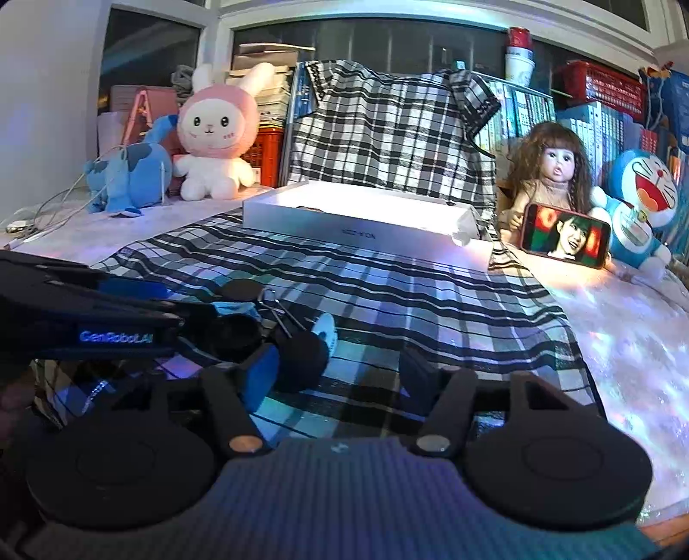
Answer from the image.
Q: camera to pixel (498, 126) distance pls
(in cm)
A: Its depth is about 57.4 centimetres.
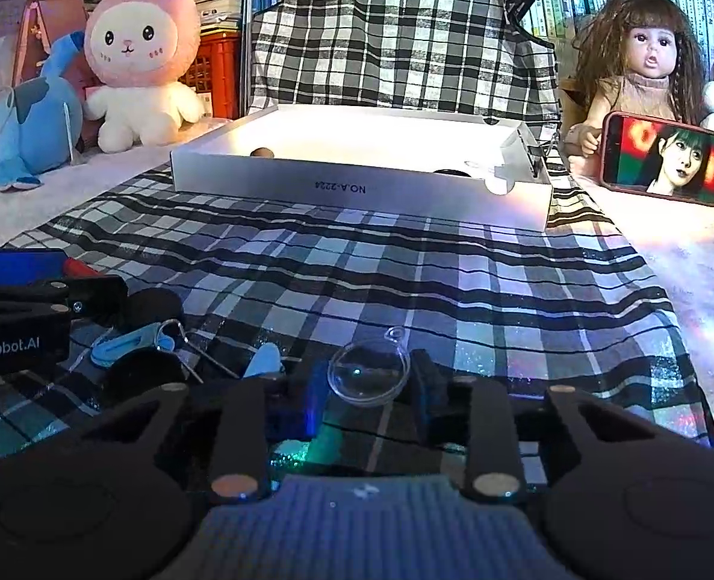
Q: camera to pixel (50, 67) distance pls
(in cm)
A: Its depth is about 44.9 centimetres.
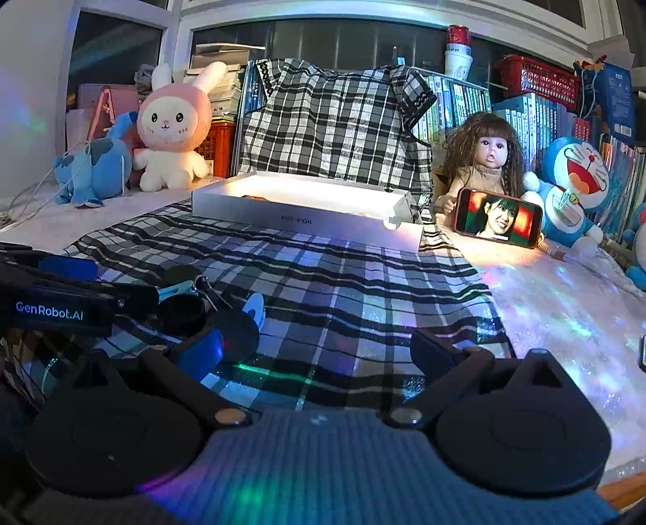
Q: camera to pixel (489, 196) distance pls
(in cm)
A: Its depth is about 42.8 centimetres.
